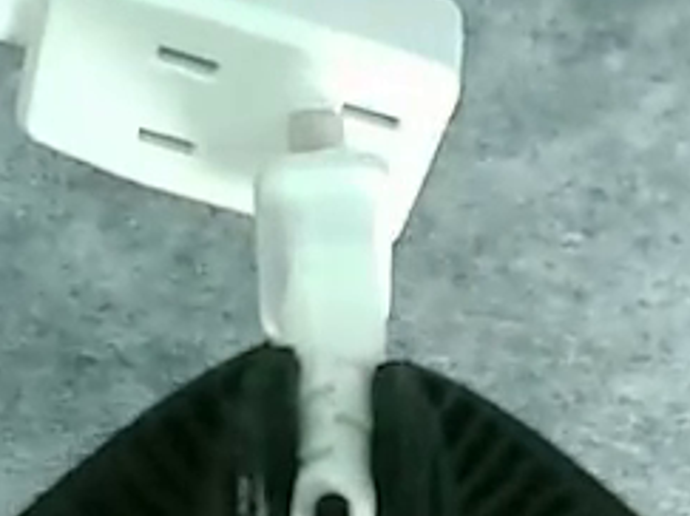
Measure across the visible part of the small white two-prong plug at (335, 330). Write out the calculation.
True size ≈ 1.3 cm
Edges: (265, 330), (384, 330)
Size in pixels = 384 - 265 = 119 px
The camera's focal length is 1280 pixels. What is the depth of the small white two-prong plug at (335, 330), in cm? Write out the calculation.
Depth = focal length · true size / size in pixels = 1280 · 1.3 / 119 = 14.0 cm
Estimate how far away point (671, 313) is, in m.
0.195
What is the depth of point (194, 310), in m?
0.192
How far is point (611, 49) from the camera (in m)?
0.167
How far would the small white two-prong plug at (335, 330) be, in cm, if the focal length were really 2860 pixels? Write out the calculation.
Depth = focal length · true size / size in pixels = 2860 · 1.3 / 119 = 31.2 cm
